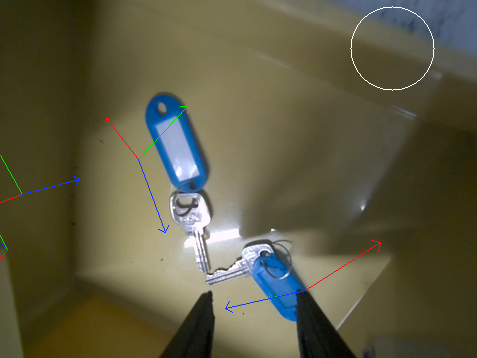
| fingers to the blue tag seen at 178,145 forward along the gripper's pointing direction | 4 cm |
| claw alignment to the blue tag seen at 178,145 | left: 4 cm / up: 6 cm |
